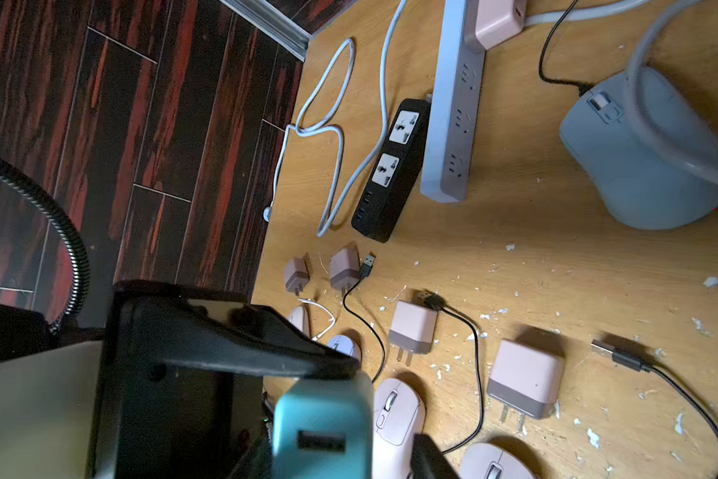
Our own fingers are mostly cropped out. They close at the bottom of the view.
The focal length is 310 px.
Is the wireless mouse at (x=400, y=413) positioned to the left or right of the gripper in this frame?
Right
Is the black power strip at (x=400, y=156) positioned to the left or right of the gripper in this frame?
Right
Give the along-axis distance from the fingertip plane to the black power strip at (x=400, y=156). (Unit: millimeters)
About 323 millimeters
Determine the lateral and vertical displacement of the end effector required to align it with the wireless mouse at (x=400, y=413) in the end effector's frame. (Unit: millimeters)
60 millimeters right, 165 millimeters down
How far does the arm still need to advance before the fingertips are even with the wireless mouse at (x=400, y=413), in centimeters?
About 15.8 centimeters
